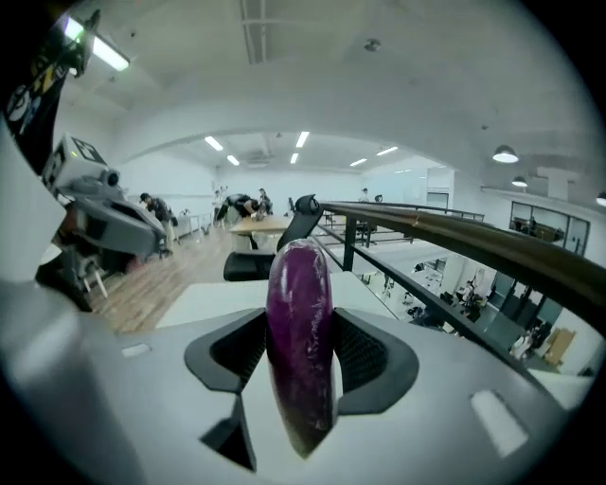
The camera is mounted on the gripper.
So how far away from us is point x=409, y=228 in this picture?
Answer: about 38 cm
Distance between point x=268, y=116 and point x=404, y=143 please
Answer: about 251 cm
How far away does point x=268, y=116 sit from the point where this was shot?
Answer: about 165 cm
